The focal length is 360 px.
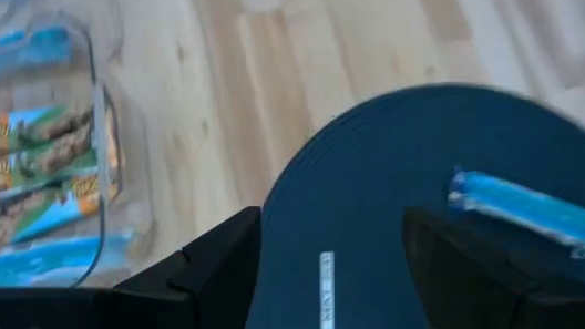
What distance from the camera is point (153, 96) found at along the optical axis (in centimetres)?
32.7

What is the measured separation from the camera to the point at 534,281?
6.0cm

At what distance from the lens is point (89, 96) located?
32.6 centimetres

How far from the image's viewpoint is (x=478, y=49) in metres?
0.343

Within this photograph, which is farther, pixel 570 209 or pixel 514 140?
pixel 514 140

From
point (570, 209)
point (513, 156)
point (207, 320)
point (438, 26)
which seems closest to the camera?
point (207, 320)

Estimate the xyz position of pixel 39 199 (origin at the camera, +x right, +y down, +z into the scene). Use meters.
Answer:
(-0.198, 0.028, 0.283)

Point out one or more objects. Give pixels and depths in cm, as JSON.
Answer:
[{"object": "thin white strip", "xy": [326, 289], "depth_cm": 28.9}]

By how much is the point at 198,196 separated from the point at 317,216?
10.2cm

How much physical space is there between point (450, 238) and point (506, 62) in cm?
33.5

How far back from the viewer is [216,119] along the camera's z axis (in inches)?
12.73

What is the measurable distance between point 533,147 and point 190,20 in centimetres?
34.3

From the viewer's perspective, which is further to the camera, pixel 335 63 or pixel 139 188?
pixel 335 63

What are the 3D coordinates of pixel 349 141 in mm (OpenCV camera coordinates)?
(51, -21, 317)

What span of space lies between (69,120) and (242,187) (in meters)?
0.153

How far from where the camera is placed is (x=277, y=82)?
13.08 inches

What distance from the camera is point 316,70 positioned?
13.22 inches

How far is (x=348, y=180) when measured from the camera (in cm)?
30.9
